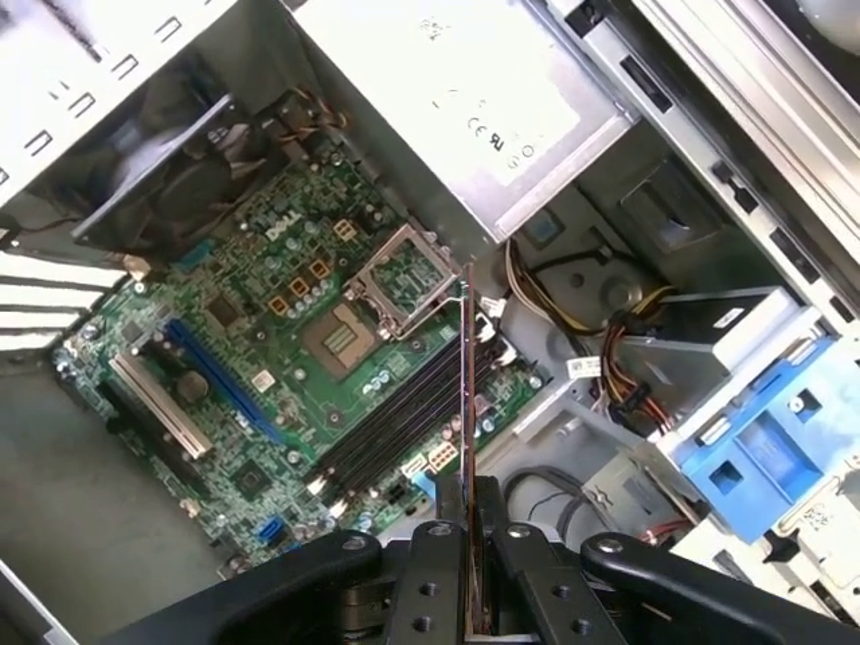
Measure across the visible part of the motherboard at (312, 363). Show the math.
True size ≈ 24.8 cm
Opposite edges: (165, 486), (445, 254)
Size in pixels = √((445 − 165)² + (486 − 254)²) = 364 px
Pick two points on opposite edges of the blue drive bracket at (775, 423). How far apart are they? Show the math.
True size ≈ 4.3 cm
Opposite edges: (748, 393), (821, 476)
Size in pixels = √((821 − 748)² + (476 − 393)²) = 111 px
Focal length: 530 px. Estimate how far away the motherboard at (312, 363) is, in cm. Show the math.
Depth = focal length × true size / size in pixels = 530 × 24.8 / 364 = 36.1 cm
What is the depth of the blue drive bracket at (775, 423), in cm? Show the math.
Depth = focal length × true size / size in pixels = 530 × 4.3 / 111 = 20.5 cm
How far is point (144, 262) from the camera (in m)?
0.335
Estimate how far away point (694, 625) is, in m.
0.087
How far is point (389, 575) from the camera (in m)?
0.105
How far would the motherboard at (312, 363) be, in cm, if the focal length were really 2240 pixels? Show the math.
Depth = focal length × true size / size in pixels = 2240 × 24.8 / 364 = 152.6 cm
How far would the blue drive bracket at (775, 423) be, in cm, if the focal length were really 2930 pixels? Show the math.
Depth = focal length × true size / size in pixels = 2930 × 4.3 / 111 = 113.5 cm
